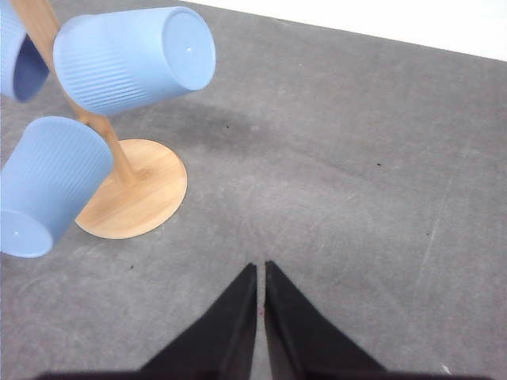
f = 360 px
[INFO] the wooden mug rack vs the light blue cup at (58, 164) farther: the wooden mug rack
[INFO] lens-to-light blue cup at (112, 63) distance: 10.2 inches
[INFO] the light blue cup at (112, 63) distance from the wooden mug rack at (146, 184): 9.0 inches
